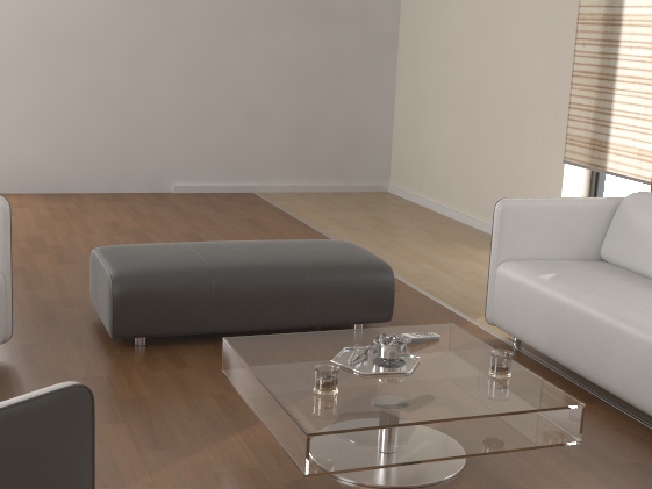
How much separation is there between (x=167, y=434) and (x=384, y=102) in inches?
226

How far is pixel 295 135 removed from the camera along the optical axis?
28.4ft

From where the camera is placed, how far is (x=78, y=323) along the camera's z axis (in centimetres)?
474

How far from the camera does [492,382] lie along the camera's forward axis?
10.7 feet

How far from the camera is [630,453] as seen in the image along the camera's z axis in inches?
138

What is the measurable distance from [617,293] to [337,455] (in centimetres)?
174

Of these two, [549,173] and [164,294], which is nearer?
[164,294]

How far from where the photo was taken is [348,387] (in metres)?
3.17

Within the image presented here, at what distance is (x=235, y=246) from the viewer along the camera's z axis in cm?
485

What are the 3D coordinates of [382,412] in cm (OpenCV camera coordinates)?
(17, 49, 297)

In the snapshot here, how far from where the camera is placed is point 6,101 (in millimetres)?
7818

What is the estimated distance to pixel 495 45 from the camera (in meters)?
7.23

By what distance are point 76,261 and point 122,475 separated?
2.88m

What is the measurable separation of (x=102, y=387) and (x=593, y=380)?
1.89m

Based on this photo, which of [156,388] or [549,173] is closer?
[156,388]

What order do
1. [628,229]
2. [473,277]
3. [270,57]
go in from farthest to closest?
[270,57] → [473,277] → [628,229]

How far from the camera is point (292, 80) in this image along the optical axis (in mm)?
8531

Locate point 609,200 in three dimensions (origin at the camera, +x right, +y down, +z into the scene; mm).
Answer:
(1360, -212, 4868)

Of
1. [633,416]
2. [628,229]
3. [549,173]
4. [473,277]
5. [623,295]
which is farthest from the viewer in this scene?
[549,173]

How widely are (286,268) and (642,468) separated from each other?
182cm

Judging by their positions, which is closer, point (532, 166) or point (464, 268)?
point (464, 268)

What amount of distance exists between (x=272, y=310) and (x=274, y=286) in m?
0.11

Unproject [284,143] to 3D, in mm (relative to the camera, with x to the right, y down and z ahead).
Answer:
(-344, -840, 8624)
